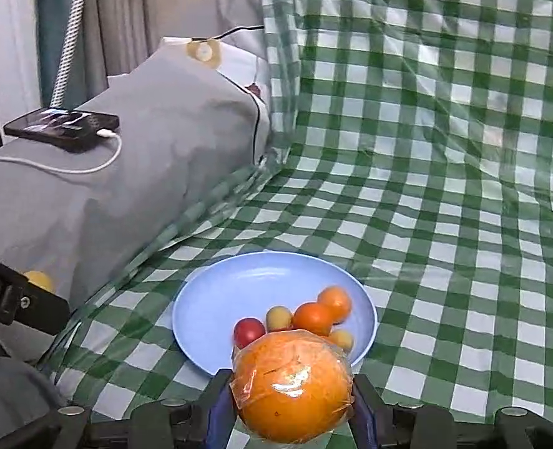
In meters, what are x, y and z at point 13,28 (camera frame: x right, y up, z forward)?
(-0.681, 0.525, 0.999)

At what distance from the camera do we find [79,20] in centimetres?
80.3

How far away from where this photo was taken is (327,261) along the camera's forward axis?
0.537 m

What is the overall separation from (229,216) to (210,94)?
0.181m

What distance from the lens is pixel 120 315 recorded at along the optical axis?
0.450 metres

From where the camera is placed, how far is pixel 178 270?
0.523 m

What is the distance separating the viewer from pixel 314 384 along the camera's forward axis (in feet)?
0.382

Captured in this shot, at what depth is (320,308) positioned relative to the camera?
0.431 meters

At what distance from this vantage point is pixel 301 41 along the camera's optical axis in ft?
2.498

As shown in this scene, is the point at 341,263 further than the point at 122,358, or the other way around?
the point at 341,263

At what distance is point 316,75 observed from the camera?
77.0 centimetres

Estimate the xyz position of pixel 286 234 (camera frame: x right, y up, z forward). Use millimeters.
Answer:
(13, -13, 583)

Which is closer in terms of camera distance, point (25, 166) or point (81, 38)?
point (25, 166)

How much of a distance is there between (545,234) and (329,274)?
0.344 m

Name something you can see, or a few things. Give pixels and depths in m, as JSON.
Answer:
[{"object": "plate", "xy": [210, 299], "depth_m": 0.479}]

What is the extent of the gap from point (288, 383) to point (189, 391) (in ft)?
0.986

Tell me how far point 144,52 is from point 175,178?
703 millimetres

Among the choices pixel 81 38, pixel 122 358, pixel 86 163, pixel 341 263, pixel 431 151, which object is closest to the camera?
pixel 122 358
